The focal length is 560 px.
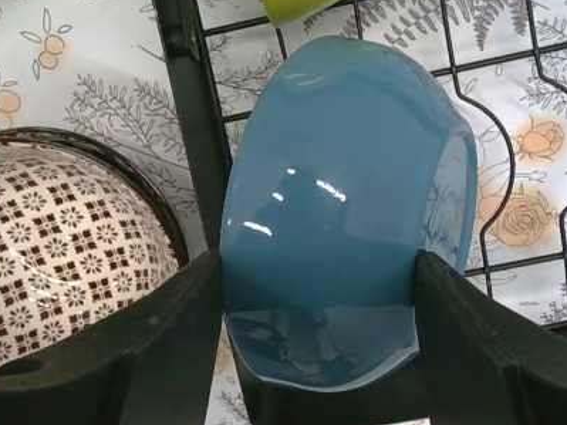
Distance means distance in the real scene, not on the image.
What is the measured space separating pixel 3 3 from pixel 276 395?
0.22 m

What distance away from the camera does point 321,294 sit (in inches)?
5.34

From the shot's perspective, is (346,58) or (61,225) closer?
(346,58)

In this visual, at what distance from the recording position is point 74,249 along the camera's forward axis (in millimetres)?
263

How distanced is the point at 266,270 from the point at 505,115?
0.17m

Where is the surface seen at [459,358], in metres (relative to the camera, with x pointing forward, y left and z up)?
(0.098, -0.031, -0.026)

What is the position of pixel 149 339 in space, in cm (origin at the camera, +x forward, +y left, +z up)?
(9.1, 2.1, -2.0)

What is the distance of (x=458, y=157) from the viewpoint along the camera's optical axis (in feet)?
0.51

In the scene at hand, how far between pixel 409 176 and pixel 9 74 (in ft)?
0.72

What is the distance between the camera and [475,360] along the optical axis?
0.09m

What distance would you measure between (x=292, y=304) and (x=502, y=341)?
0.06 metres

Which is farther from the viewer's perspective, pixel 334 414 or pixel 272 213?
pixel 334 414

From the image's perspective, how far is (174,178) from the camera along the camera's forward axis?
0.28m

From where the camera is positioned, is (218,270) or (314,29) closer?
(218,270)

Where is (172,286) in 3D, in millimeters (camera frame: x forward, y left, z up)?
(117, 23, -15)

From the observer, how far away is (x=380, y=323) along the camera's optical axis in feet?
0.46

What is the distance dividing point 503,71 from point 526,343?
19.6 centimetres

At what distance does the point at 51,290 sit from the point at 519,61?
0.24 m

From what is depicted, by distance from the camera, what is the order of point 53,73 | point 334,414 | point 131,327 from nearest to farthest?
point 131,327 < point 334,414 < point 53,73

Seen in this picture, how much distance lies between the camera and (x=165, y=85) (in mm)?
266

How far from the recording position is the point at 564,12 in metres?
0.24

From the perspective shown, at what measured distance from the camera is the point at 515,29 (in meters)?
0.24

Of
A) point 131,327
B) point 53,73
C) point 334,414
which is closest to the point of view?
point 131,327
